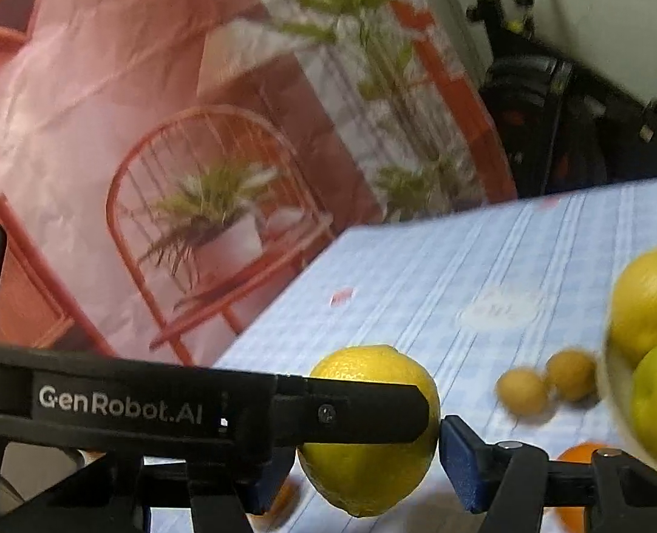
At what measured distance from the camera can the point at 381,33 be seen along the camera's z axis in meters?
0.930

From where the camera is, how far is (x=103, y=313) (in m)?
0.794

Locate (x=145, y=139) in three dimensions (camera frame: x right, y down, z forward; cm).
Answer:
(-34.4, -24.5, 78.8)

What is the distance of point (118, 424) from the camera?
70 millimetres

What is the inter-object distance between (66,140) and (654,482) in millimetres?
913

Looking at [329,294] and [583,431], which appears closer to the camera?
[583,431]

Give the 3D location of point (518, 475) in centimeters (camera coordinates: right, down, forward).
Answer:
(3.7, 4.0, 7.7)

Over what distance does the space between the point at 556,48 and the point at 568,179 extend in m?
0.349

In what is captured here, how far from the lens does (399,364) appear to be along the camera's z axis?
13.4cm

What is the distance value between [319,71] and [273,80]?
100 mm

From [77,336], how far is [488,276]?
758mm

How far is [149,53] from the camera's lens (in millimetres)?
765

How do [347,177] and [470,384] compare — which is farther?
[347,177]

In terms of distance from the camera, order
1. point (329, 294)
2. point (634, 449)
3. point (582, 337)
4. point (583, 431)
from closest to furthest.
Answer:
point (634, 449) < point (583, 431) < point (582, 337) < point (329, 294)

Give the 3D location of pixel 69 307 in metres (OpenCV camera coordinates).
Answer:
(-0.494, 0.065, 0.766)

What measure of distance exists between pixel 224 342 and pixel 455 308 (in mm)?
661

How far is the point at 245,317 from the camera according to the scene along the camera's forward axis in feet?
2.976

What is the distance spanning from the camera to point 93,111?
0.742 metres

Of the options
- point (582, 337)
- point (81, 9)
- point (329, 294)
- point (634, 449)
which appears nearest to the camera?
point (634, 449)

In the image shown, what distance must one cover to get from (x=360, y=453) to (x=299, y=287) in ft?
1.387

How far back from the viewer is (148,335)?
83.4 centimetres

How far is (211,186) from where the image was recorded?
33.47 inches

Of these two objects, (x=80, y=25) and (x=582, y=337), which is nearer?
(x=582, y=337)
